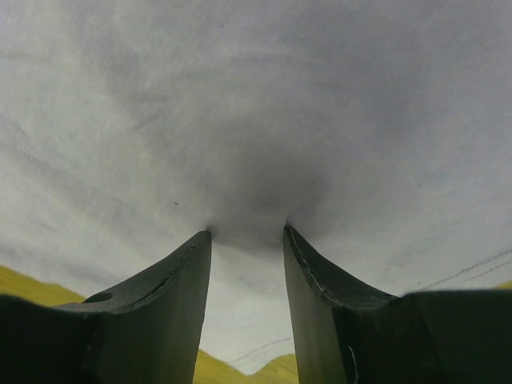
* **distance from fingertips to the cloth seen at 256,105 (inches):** 2.5
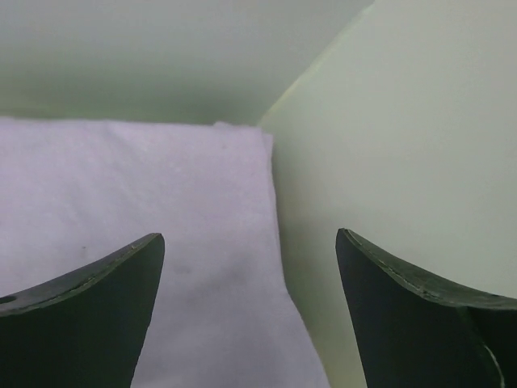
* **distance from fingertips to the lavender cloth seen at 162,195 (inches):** 4.6
